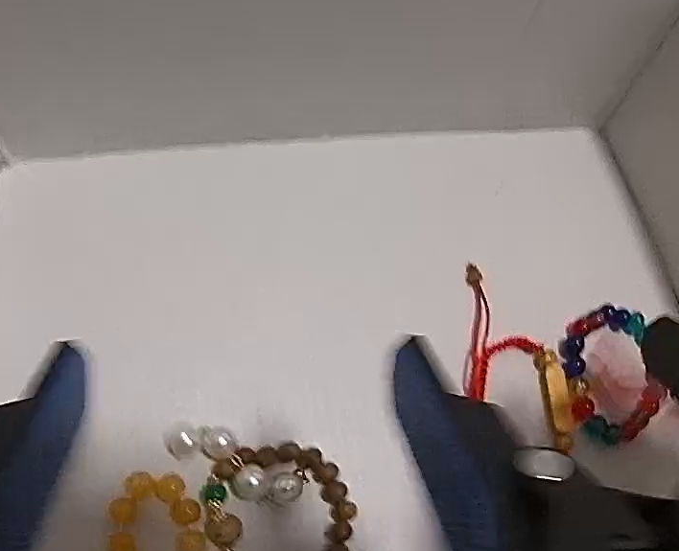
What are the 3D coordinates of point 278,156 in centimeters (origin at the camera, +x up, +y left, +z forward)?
(5.4, 2.7, 26.4)

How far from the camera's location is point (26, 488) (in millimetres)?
77

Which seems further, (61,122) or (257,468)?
(61,122)

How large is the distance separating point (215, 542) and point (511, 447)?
0.445 ft

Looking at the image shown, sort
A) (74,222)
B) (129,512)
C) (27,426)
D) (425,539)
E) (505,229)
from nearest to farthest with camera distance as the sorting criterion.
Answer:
1. (27,426)
2. (129,512)
3. (425,539)
4. (74,222)
5. (505,229)

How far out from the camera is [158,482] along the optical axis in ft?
0.620

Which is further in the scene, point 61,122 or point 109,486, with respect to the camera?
point 61,122

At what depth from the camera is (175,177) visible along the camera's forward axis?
0.247m

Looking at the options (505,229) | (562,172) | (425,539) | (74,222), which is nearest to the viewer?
(425,539)

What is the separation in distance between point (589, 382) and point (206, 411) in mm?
165

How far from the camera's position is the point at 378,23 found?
0.216 metres

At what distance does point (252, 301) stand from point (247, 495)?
0.253ft

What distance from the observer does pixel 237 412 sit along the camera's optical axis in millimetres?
211

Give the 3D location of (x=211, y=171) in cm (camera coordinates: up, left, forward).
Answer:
(4.6, 5.6, 25.3)

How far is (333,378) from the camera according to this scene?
0.738 ft

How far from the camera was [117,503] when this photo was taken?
7.12 inches

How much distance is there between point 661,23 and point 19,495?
315 millimetres

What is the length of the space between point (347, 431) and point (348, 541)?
4.2cm

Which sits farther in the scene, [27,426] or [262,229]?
[262,229]

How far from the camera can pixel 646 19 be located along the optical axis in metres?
0.243

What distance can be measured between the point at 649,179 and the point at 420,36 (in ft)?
0.521

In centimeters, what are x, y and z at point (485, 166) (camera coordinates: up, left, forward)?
(5.3, -7.5, 29.0)

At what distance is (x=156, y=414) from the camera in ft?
0.669
